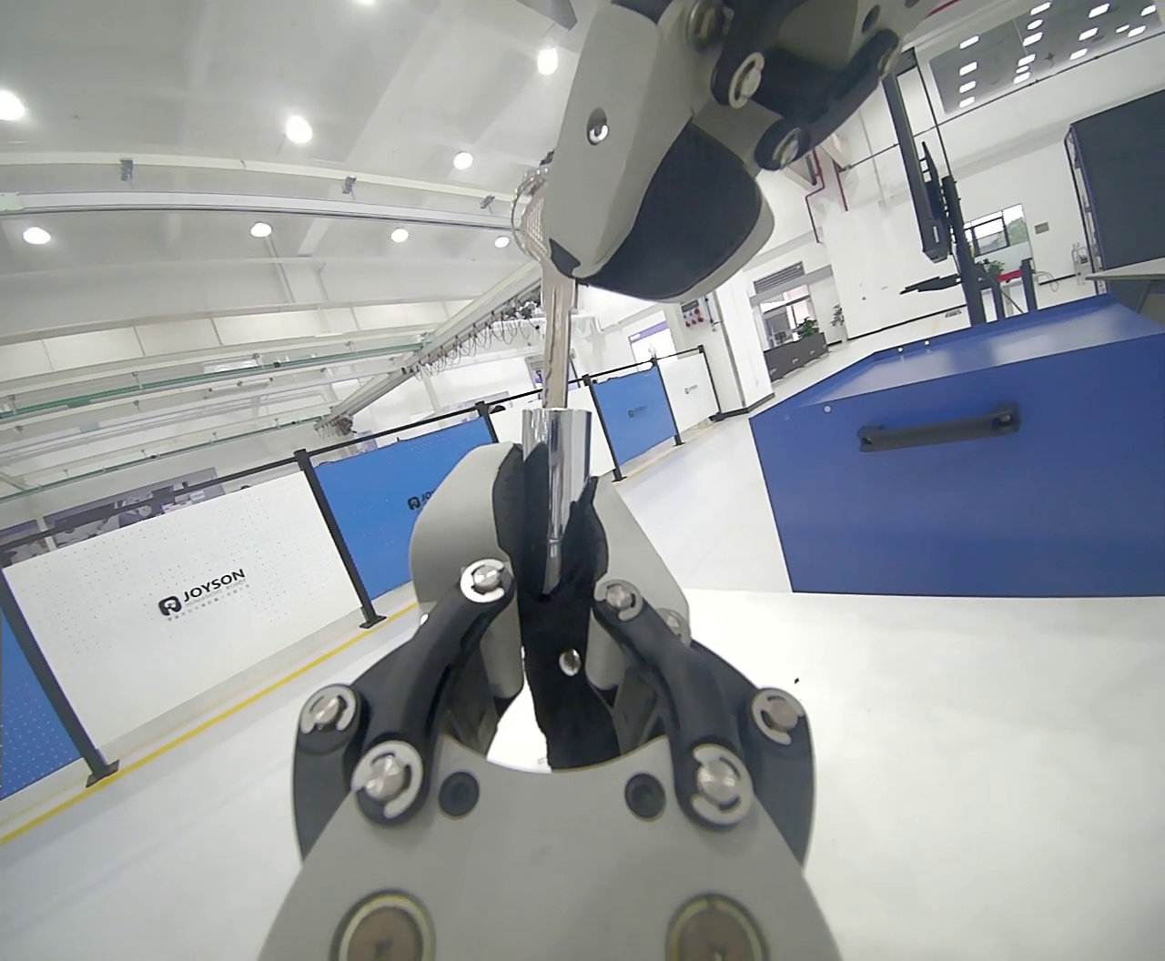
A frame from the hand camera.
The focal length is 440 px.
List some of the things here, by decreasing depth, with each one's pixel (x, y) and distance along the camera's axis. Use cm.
- white barrier panel: [687, 382], 606.8 cm
- blue barrier panel: [637, 414], 524.0 cm
- blue barrier panel: [376, 498], 324.7 cm
- white barrier panel: [136, 622], 237.5 cm

